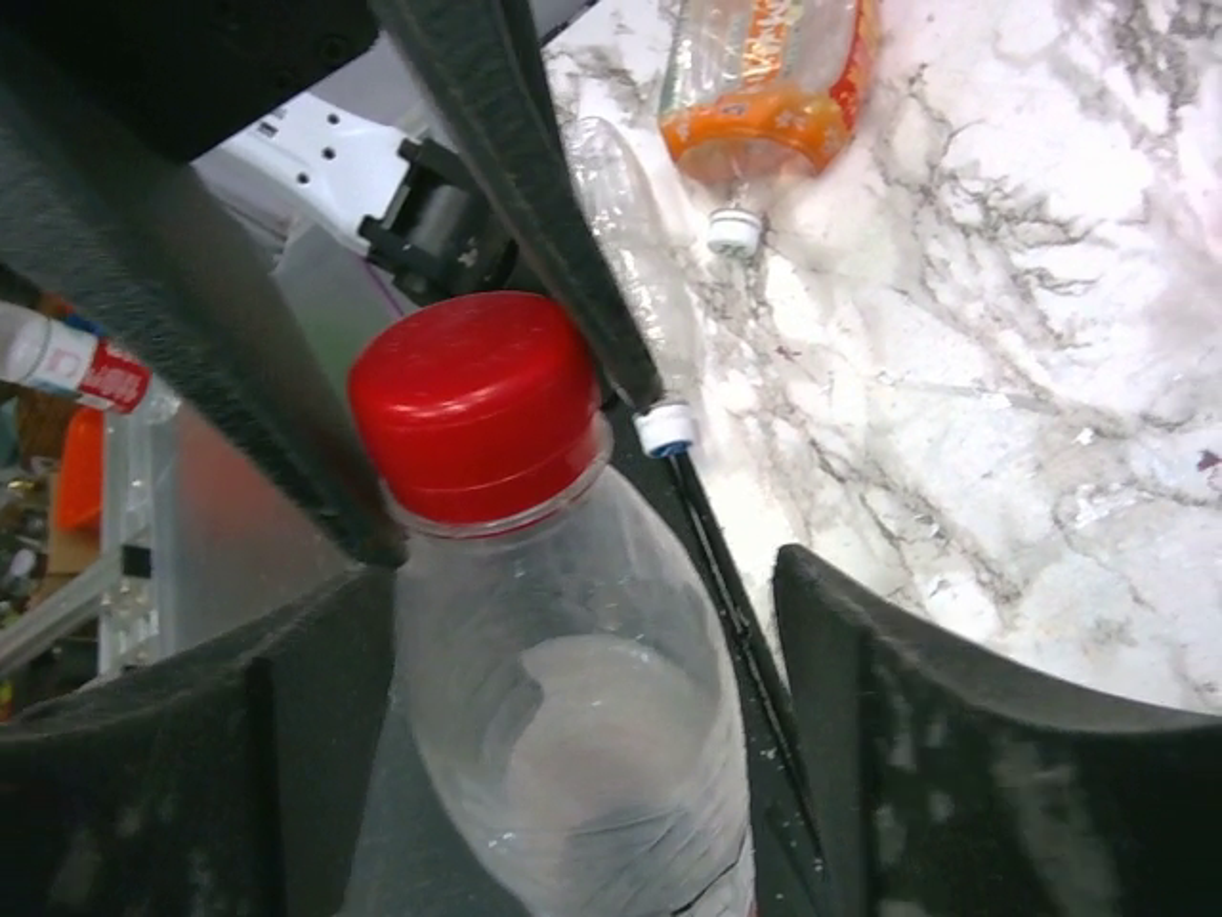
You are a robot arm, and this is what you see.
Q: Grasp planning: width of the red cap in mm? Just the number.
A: 29
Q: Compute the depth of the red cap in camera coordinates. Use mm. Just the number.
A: 84
